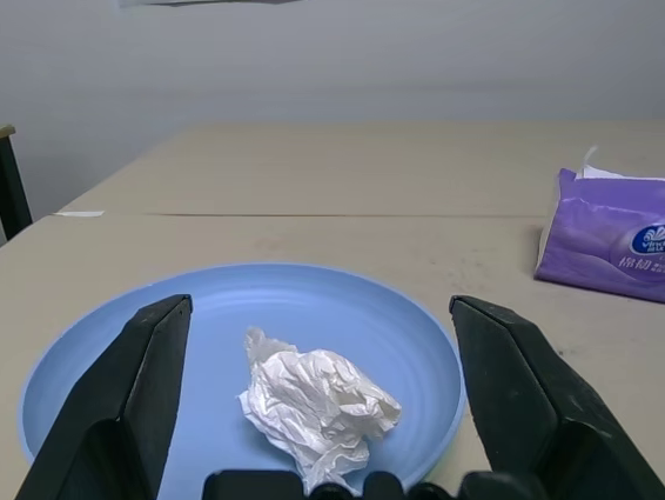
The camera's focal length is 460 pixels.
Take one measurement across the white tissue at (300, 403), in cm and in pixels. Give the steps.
Real span ≈ 5.8 cm
Opposite edges: (248, 359), (367, 459)
Apparent span = √((367 − 248)² + (459 − 359)²) = 155 px
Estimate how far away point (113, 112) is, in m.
1.28
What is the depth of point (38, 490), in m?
0.07
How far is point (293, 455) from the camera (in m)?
0.17
